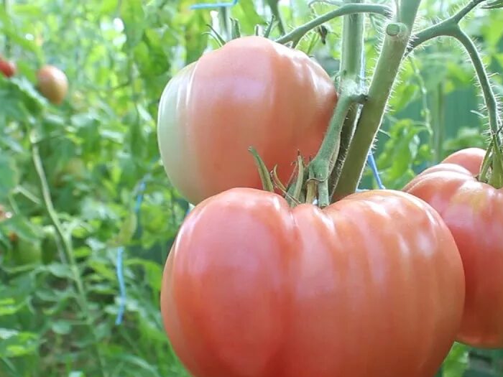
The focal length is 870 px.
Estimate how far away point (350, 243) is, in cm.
28.5
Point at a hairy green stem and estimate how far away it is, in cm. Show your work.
Location: (480, 78)
Edge pixels: (457, 25), (496, 137)
Size in pixels = √((496 - 457)² + (137 - 25)²) = 119 px
Real size ≈ 4.9 cm
Depth = focal length · real size / size in pixels = 870 · 4.9 / 119 = 35.8 cm
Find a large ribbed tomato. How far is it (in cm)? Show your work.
Location: (312, 309)
Edge pixels: (161, 304), (459, 312)
Size in pixels = √((459 - 161)² + (312 - 304)²) = 298 px
Real size ≈ 9.8 cm
Depth = focal length · real size / size in pixels = 870 · 9.8 / 298 = 28.6 cm
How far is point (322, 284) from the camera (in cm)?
28.0
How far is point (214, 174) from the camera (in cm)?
33.2
